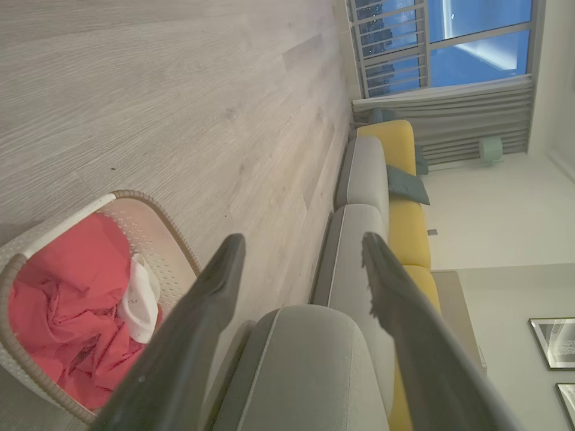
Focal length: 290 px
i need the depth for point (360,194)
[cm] 209.4cm
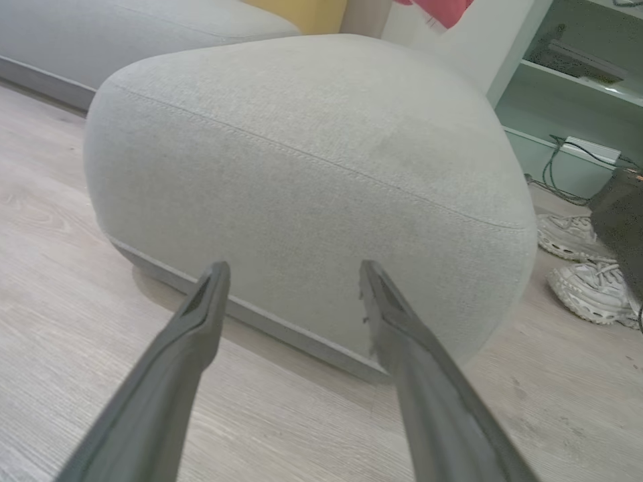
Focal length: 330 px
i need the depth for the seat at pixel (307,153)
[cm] 34.1cm
